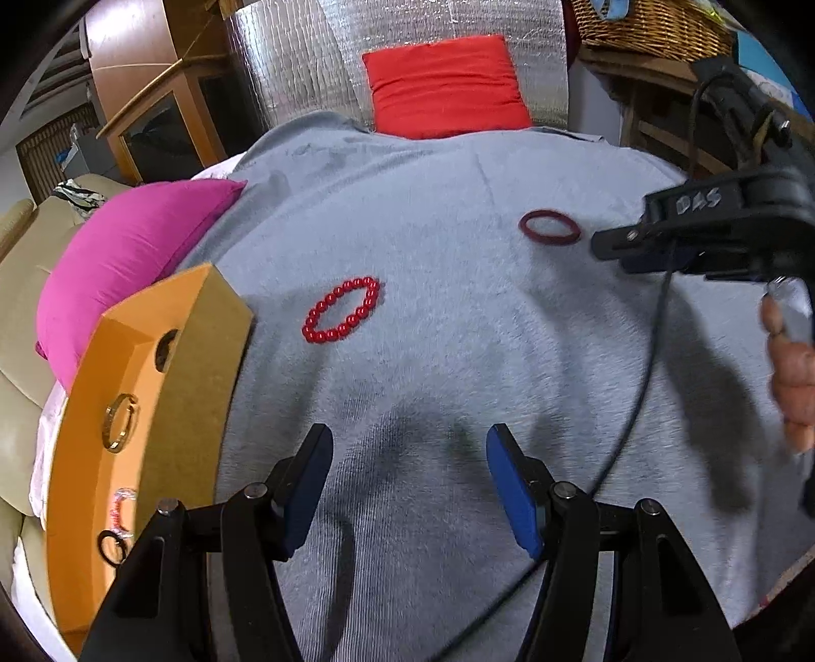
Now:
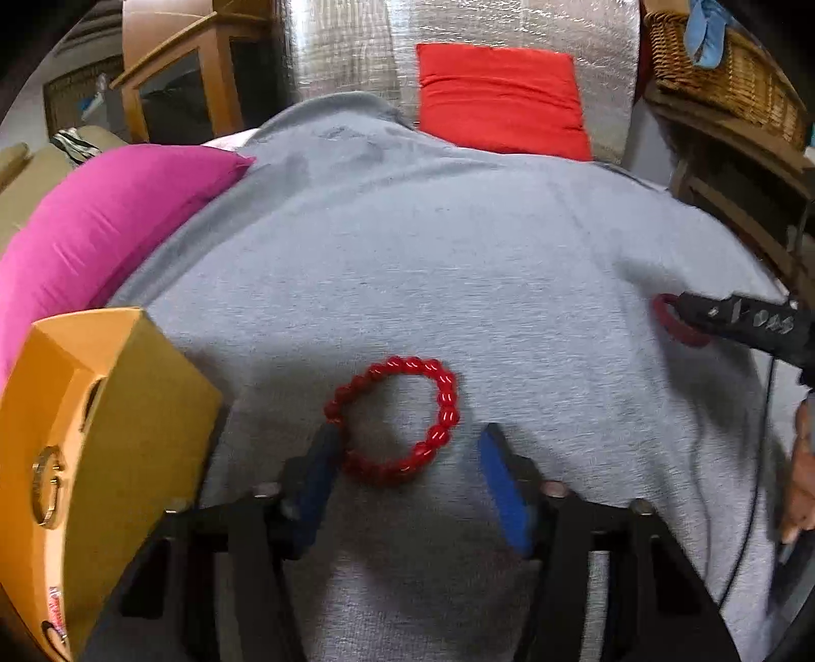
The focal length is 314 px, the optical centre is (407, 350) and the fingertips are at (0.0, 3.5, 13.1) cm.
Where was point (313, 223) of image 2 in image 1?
[297, 221]
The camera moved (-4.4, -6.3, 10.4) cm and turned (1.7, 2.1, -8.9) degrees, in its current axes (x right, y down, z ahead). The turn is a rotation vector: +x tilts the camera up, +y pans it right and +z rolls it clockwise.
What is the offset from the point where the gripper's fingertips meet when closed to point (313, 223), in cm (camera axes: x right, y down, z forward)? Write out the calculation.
Same point in image 1: (297, 221)
Lens distortion: too large to triangulate
Depth by eye ≈ 25.4 cm
Right of the camera ≈ -8.4 cm
Down from the camera ≈ -11.3 cm
From the fingertips = (right, down, depth) − fingertips = (-8.4, -11.3, 25.4) − (0.0, 3.5, 13.1) = (-8.4, -14.8, 12.3) cm
Between the fingers? no
